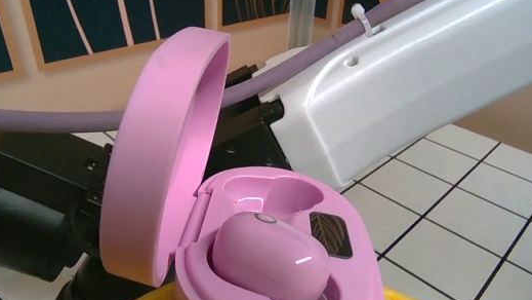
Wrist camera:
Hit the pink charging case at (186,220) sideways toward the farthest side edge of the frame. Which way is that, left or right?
right
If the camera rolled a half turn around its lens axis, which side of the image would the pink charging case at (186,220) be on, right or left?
right
